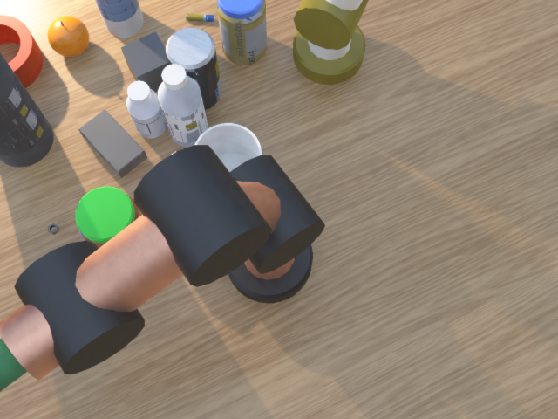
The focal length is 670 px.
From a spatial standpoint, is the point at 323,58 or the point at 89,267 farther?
the point at 323,58

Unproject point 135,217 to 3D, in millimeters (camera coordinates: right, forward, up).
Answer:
(-175, 813, -10)

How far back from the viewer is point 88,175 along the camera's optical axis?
956 mm

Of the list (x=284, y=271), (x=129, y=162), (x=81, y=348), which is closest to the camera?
(x=81, y=348)

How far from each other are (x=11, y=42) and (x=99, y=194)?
385mm

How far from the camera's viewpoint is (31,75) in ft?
3.272

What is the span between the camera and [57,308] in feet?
2.025

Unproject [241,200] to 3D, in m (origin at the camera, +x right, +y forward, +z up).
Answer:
(-0.033, 0.591, 0.008)

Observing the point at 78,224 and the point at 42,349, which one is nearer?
the point at 42,349

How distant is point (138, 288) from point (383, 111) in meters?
0.522

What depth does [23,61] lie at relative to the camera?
96.6 centimetres

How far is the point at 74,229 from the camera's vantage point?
3.046 feet

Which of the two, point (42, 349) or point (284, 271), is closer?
point (42, 349)

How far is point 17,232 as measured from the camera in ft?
3.041

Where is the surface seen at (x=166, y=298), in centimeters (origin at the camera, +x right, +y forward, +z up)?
(-15.0, 89.4, -12.0)

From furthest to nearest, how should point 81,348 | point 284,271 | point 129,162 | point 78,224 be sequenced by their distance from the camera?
1. point 129,162
2. point 284,271
3. point 78,224
4. point 81,348

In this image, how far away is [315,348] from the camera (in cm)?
87.1

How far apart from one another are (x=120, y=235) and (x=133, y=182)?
0.342m

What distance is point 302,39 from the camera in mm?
994

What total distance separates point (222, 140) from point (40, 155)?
0.267 m

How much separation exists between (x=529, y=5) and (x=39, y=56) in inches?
30.14

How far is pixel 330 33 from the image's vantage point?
895mm

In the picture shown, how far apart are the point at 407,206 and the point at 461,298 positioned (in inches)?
5.74
